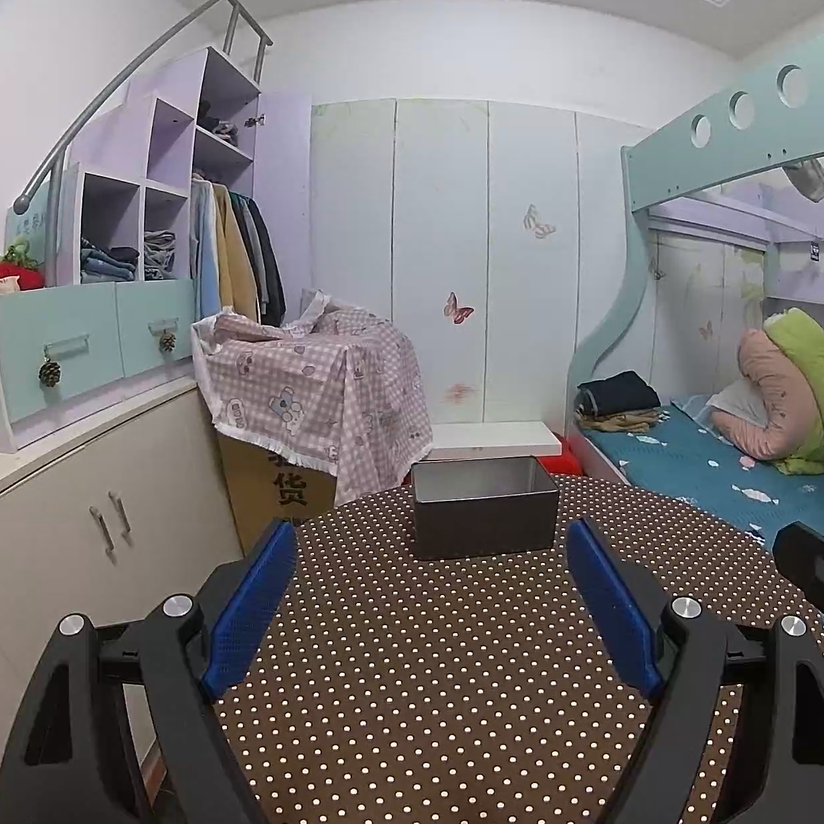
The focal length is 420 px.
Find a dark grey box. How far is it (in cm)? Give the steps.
Pixel: (475, 508)
Edge pixels: (414, 511), (557, 504)
Span in the image = sqrt((557 - 414)^2 + (511 - 504)^2) = 143 px
True span ≈ 14.2 cm
Depth = focal length * true span / span in the image = 420 * 14.2 / 143 = 41.7 cm
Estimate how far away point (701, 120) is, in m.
0.88
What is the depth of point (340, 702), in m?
0.23
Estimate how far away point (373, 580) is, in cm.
36.8
